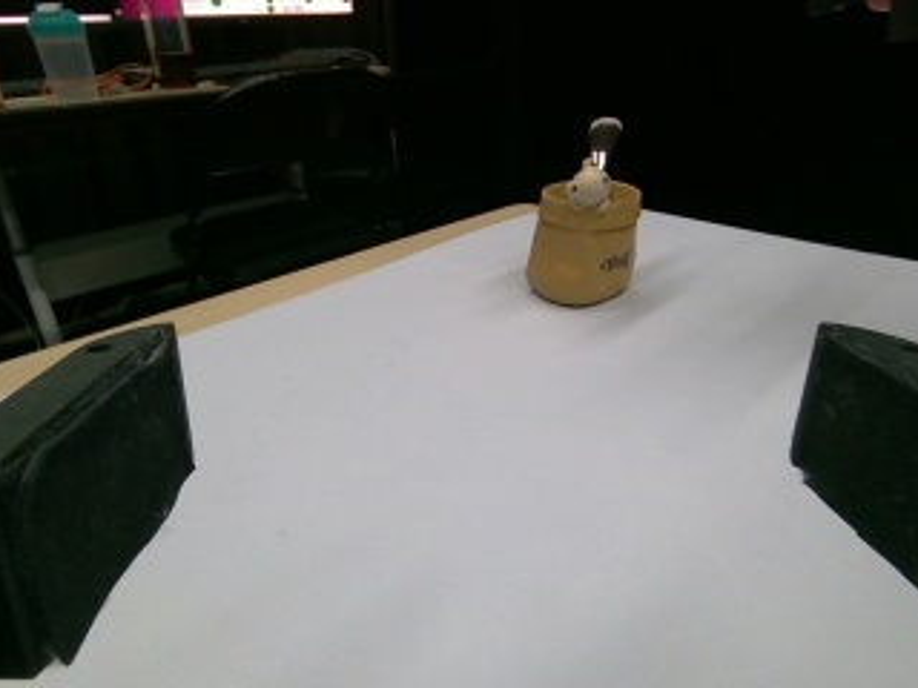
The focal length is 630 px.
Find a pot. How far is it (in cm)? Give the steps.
Location: (583, 242)
Opposite edges: (535, 237), (635, 248)
Span in pixels = √((635 − 535)² + (248 − 237)²) = 101 px
Actual span ≈ 7.5 cm
Distance from the camera = focal length × actual span ÷ span in pixels = 630 × 7.5 ÷ 101 = 46.8 cm
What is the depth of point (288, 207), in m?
1.552
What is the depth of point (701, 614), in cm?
23.1
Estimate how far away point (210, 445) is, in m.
0.334
